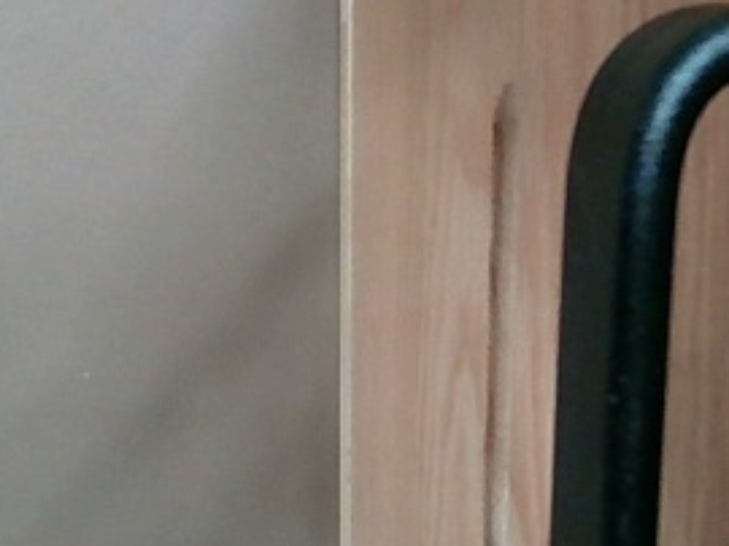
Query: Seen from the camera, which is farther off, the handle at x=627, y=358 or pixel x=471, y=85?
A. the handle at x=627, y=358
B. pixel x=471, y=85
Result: B
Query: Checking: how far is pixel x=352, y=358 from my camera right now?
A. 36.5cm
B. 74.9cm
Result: A
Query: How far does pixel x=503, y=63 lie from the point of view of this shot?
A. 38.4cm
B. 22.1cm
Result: B
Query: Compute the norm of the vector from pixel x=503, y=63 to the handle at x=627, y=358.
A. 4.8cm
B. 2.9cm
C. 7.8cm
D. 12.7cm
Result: D
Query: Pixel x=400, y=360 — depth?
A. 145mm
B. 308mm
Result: B
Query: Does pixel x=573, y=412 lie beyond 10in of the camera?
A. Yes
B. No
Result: B
